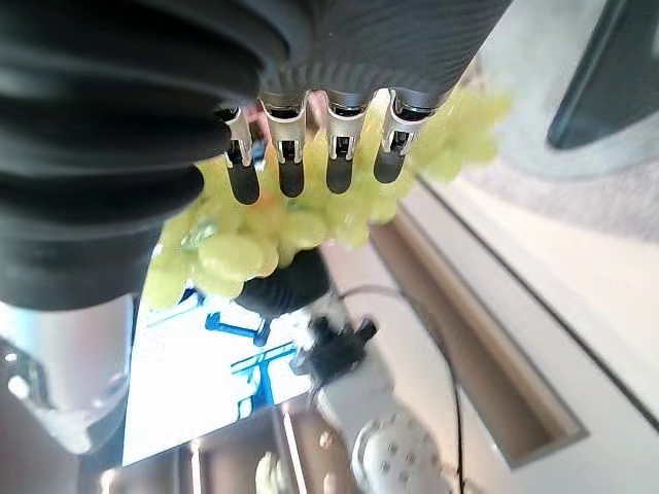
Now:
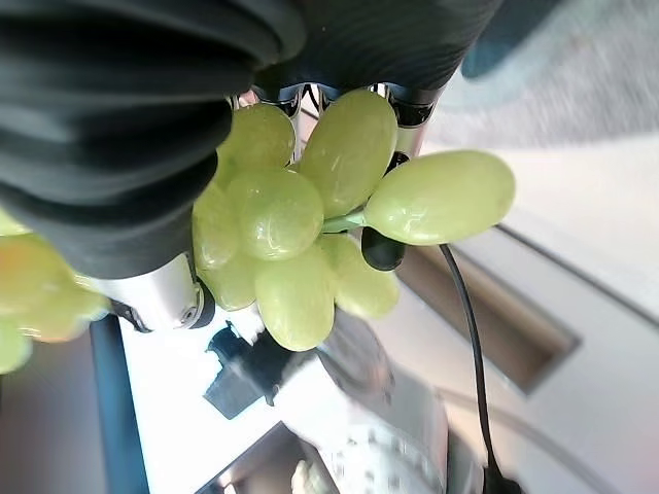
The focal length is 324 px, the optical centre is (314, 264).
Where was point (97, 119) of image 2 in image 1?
on the gripper
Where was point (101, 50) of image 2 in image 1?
on the gripper
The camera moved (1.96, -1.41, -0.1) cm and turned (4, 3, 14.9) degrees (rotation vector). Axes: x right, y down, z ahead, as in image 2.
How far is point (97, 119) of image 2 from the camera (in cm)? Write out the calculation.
Match in image 1: it moves with the camera, so can't triangulate
Estimated depth ≈ 4.2 cm
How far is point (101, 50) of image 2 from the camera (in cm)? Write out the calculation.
Match in image 1: it moves with the camera, so can't triangulate
Estimated depth ≈ 3.7 cm
